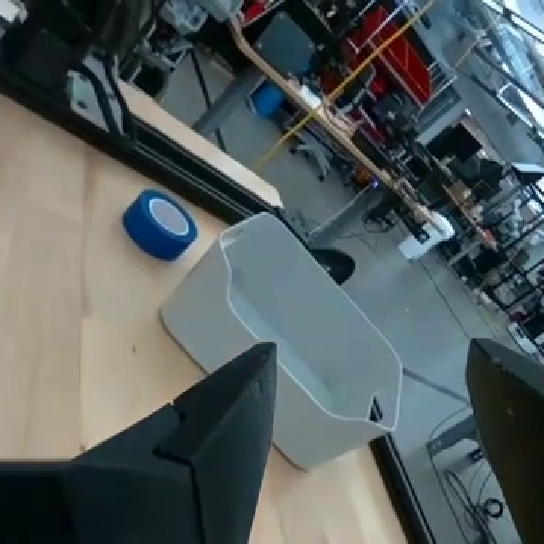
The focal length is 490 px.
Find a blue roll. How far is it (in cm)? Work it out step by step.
Pixel: (158, 221)
Endpoints: (134, 200), (184, 250)
Span in the image = sqrt((184 - 134)^2 + (250 - 200)^2) = 71 px
Real span: about 5.9 cm
Distance from the camera = focal length * real span / span in the image = 490 * 5.9 / 71 = 40.7 cm
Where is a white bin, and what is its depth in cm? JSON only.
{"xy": [258, 294], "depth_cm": 47.9}
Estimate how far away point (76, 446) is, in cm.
25.6
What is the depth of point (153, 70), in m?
1.960
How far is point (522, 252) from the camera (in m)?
4.431
